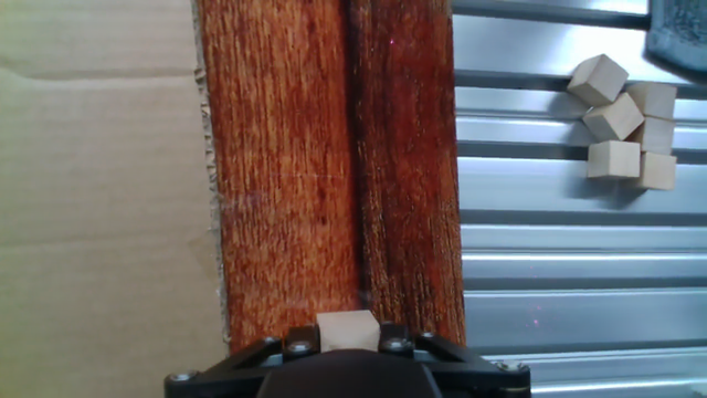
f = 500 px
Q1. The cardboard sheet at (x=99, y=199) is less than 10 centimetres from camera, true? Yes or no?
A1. no

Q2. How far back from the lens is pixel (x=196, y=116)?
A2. approx. 25.2 centimetres

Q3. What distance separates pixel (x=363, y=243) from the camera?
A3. approx. 27.6 centimetres

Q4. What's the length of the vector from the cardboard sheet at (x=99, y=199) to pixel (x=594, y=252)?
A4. approx. 27.7 centimetres

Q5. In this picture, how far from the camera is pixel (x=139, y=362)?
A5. approx. 25.0 centimetres

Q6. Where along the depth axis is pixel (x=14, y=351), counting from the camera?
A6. approx. 23.8 centimetres

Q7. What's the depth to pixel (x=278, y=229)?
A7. approx. 26.7 centimetres

